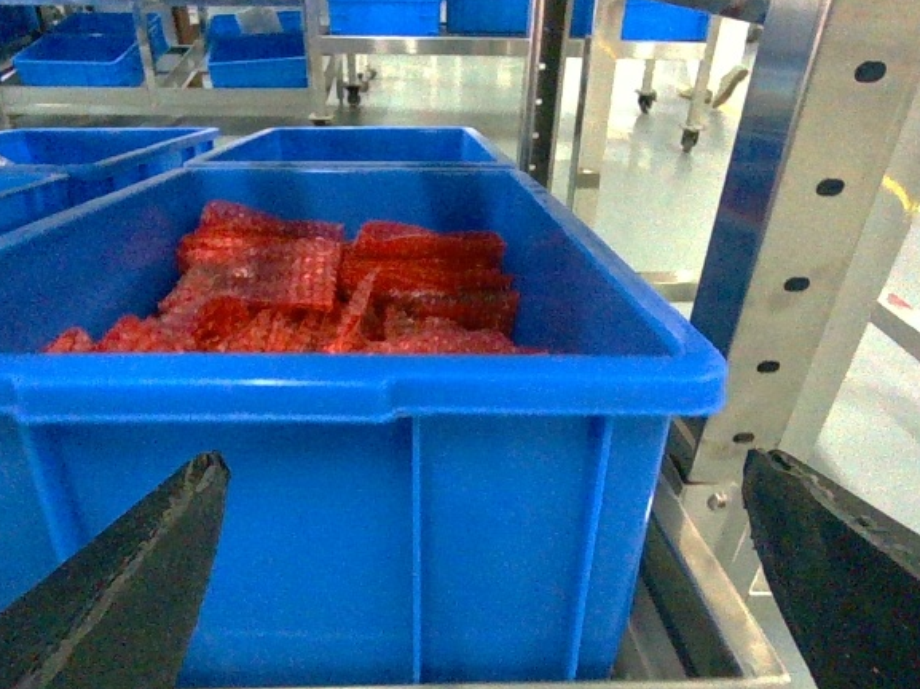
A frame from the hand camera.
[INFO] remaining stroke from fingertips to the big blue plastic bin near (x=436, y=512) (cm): 9.2
